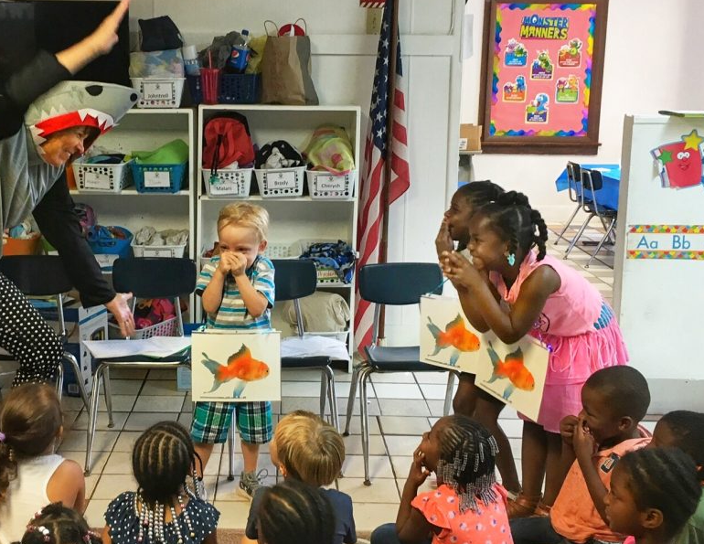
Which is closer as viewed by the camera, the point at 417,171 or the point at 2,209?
the point at 2,209

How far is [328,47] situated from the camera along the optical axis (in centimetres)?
489

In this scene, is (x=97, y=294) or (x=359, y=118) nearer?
(x=97, y=294)

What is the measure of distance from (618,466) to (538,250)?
1.11 metres

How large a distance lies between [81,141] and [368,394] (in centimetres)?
215

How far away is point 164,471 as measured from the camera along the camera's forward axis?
210cm

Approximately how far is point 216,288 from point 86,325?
149cm

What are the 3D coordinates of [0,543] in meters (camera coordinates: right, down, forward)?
(-0.86, 0.66, 2.17)

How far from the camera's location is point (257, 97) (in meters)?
4.72

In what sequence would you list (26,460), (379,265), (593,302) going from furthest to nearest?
(379,265) → (593,302) → (26,460)

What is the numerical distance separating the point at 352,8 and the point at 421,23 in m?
0.38

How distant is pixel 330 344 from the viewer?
3.64 metres

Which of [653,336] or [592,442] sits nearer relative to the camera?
[592,442]

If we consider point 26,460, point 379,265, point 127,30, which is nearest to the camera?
point 26,460

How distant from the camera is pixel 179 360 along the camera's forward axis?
11.3ft

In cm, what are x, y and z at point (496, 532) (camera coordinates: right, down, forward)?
(37, 67, 231)

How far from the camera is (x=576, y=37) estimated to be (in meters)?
9.39

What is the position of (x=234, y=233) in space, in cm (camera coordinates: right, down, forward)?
(-39, -13, 299)

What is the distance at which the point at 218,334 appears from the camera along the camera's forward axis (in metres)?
3.07

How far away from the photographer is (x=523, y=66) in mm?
9368

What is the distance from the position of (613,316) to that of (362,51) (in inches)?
96.8

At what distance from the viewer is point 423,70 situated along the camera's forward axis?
16.2 ft

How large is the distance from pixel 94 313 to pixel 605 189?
4865mm
